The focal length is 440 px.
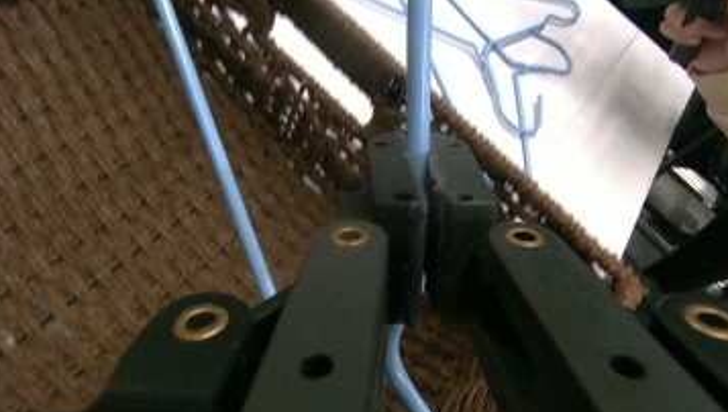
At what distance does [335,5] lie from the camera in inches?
8.64

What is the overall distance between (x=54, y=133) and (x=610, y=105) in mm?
514

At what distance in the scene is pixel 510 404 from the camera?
0.238 ft

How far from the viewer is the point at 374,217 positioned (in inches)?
3.50

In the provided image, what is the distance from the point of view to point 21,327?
20.6 cm

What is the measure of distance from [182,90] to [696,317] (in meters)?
0.295

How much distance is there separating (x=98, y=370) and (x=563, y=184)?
37.2 cm

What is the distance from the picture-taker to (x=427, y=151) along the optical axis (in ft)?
0.355

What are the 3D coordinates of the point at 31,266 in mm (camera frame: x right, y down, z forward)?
(-160, 29, 218)

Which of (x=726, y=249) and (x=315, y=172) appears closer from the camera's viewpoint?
(x=315, y=172)

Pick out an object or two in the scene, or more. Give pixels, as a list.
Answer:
- blue wire (419, 119)

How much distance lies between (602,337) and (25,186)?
0.271 m

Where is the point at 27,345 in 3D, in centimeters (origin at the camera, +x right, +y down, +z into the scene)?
(-15.1, 6.3, 20.4)

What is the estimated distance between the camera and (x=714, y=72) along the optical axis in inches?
16.97

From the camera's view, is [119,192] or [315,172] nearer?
[119,192]

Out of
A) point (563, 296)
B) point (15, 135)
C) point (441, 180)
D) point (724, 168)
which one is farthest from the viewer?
point (724, 168)

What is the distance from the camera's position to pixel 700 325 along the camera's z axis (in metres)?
0.061

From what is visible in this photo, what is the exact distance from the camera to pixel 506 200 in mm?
215
